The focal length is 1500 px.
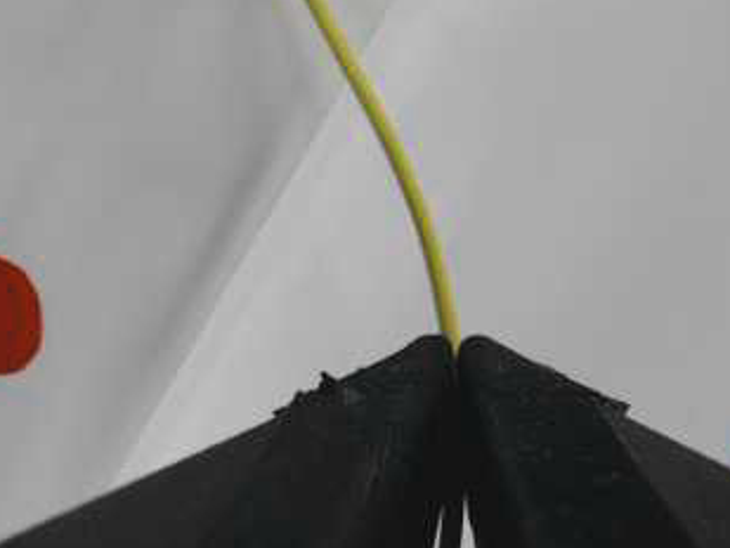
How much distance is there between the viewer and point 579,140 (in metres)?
0.222

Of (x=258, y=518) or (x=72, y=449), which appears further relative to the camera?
(x=72, y=449)

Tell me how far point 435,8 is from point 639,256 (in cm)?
4.8

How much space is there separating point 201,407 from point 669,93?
0.083 m

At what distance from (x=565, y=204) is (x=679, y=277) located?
0.85 inches

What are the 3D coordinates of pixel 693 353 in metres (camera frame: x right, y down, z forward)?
(0.051, 0.012, 0.230)

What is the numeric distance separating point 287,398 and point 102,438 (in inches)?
1.34

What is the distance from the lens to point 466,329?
222 mm

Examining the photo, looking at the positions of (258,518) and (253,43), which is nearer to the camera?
(258,518)

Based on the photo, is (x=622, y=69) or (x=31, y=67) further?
(x=622, y=69)

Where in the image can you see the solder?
(362, 95)

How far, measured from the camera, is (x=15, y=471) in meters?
0.192

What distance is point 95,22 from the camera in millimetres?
187

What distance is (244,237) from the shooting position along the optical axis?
0.194 m

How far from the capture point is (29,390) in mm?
191

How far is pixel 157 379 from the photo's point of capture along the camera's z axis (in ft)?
0.636

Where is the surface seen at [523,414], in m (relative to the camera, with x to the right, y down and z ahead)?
(0.013, 0.011, 0.122)

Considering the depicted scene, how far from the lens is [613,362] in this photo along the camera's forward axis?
22.7cm
